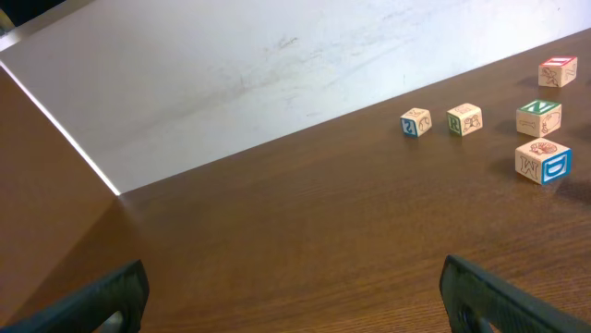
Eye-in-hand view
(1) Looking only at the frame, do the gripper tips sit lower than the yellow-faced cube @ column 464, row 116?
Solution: yes
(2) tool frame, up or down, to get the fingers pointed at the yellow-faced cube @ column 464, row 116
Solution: down
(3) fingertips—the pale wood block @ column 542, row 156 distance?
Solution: 30.1 centimetres
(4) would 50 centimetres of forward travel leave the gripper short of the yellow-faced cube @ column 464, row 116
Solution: no
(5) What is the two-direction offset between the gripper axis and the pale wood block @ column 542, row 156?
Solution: right 23.3 centimetres / down 4.2 centimetres
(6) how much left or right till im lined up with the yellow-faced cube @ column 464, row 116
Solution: right 22.0 centimetres
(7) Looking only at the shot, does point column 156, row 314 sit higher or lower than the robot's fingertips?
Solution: lower
